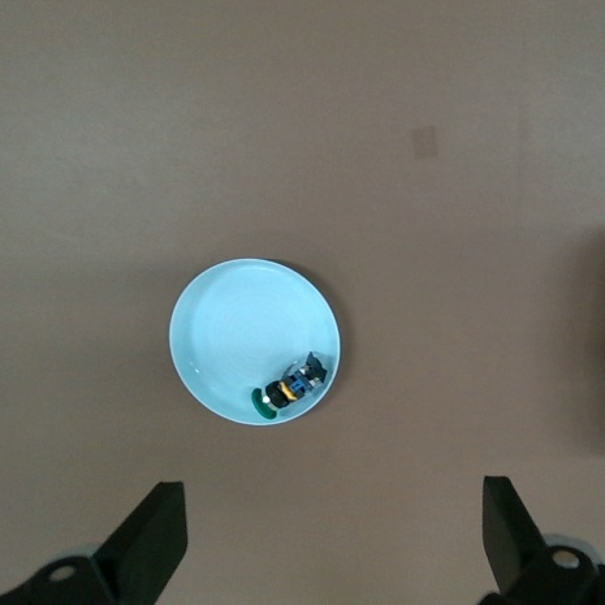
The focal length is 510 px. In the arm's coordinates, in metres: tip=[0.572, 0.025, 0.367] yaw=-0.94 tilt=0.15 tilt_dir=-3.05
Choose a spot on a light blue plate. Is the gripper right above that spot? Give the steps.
Light blue plate: at (249, 319)
Where the gripper would land: (386, 280)
Gap right in the picture ≈ -0.150 m
Gap up in the picture ≈ -0.041 m
Picture right, in the arm's axes = (cos(yaw), sin(yaw)) = (cos(-0.94), sin(-0.94)) = (0.590, -0.808)
Picture up, in the arm's axes = (-sin(yaw), cos(yaw)) = (0.808, 0.590)
Move = gap right * picture right + gap up * picture up = -0.150 * (0.590, -0.808) + (-0.041) * (0.808, 0.590) = (-0.122, 0.097) m
Goal = tip + move = (0.572, 0.025) + (-0.122, 0.097) = (0.450, 0.122) m
Distance to move = sqrt((-0.122)^2 + 0.097^2) = 0.156 m
Lined up (within 0.02 m)? 0.156 >= 0.02, so no
